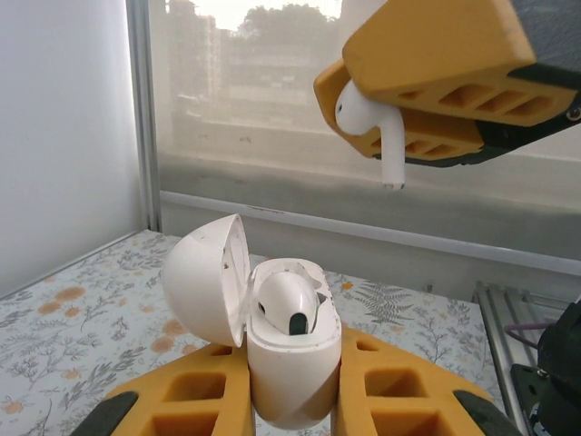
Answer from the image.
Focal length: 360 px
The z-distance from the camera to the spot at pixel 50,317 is 51.3 centimetres.
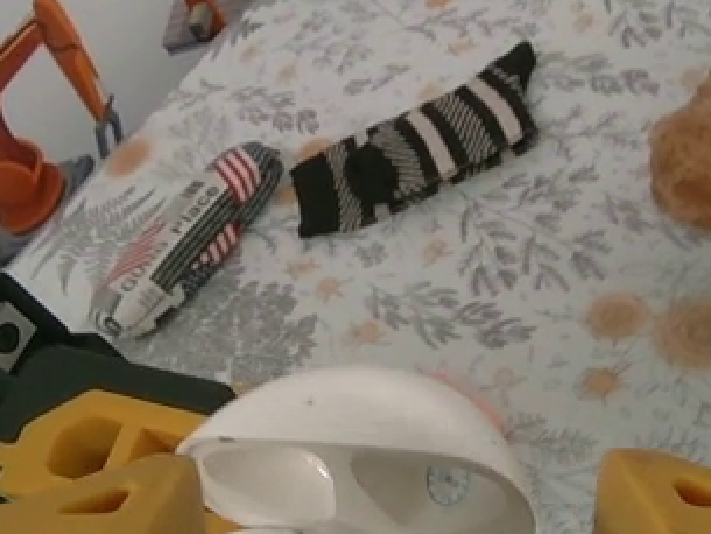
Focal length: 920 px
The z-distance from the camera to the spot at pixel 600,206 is 51.4 centimetres.
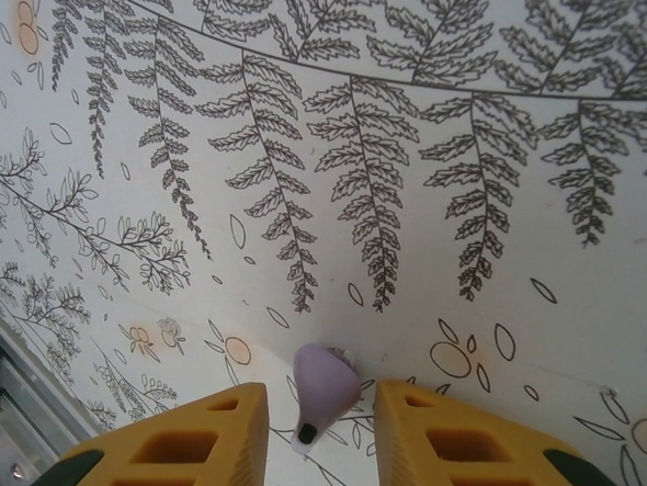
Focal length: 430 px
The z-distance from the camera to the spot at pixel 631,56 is 5.7 centimetres.
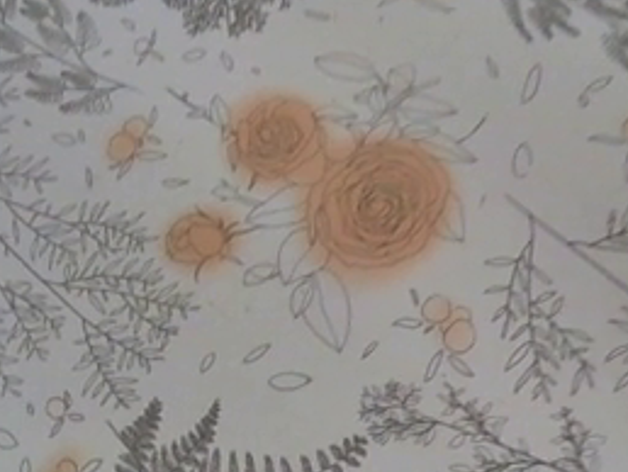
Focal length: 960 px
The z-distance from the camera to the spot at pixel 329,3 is 31.9 centimetres.
